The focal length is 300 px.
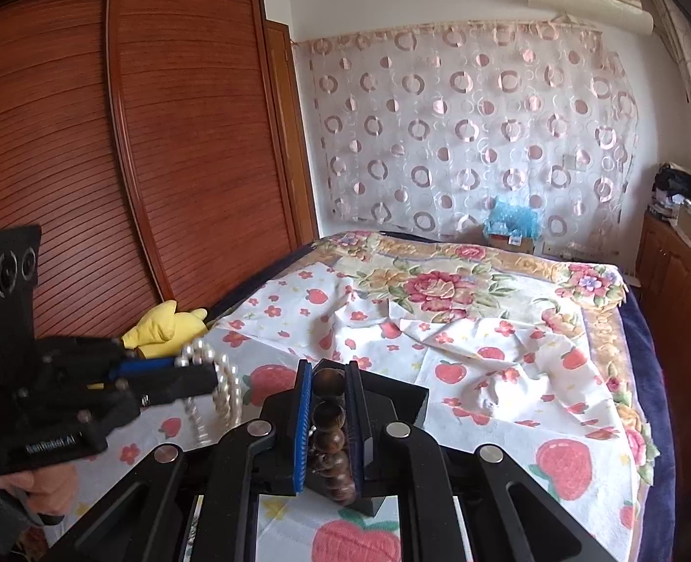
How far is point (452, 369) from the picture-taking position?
2.291 feet

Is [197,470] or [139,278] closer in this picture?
[197,470]

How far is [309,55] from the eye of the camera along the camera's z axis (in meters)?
1.812

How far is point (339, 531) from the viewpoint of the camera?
202mm

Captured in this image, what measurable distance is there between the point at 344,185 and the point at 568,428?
2.131m

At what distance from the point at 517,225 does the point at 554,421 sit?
1.534 m

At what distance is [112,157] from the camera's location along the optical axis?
661mm

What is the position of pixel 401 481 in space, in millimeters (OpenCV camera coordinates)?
(15, 51, 65)

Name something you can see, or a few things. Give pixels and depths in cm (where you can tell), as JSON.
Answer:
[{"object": "wooden wardrobe", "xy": [133, 161], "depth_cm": 70.0}, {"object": "yellow plush toy", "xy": [162, 328], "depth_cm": 62.0}, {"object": "pearl necklace", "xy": [224, 387]}, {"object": "dark wooden bead bracelet", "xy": [328, 419]}, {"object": "floral quilt", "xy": [452, 289], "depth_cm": 106.8}]

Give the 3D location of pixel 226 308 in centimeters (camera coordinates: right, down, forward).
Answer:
(-41.1, 9.3, 99.0)

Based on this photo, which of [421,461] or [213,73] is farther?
[213,73]

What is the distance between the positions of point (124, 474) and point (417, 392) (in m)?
0.369

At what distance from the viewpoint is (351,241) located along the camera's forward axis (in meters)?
1.447

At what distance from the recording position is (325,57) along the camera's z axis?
5.831 ft

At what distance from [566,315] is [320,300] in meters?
0.871

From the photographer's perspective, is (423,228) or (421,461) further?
(423,228)

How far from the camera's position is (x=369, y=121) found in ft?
6.235

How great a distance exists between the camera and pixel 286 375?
397mm
